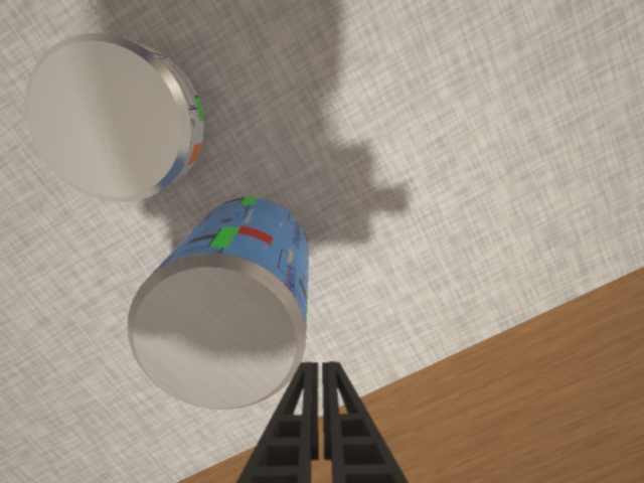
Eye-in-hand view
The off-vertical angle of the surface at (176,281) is 90 deg.
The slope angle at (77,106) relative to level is 0 deg.
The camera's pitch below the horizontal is 72 deg.
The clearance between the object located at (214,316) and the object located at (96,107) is 3 centimetres.
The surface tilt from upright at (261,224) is 0 deg.
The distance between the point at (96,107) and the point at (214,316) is 13 centimetres.
